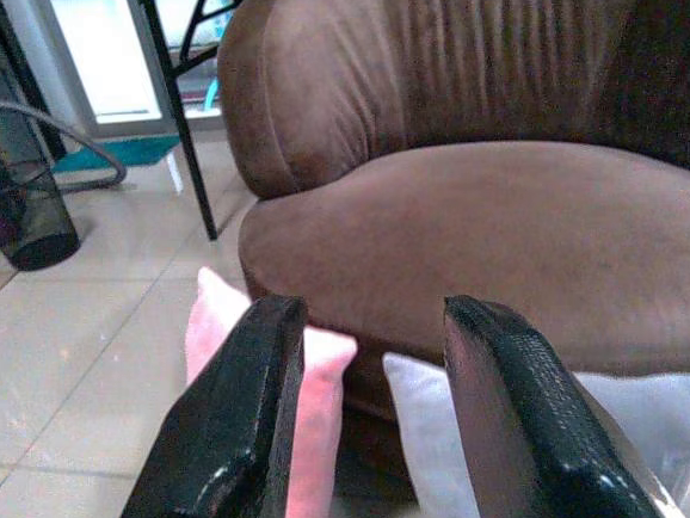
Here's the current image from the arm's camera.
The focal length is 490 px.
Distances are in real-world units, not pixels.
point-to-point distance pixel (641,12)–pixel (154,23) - 952 mm.
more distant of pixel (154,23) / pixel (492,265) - Pixel (154,23).
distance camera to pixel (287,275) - 588 mm.
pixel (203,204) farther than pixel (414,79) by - 551 mm.
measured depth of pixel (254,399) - 63 mm.
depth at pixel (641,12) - 716 mm.
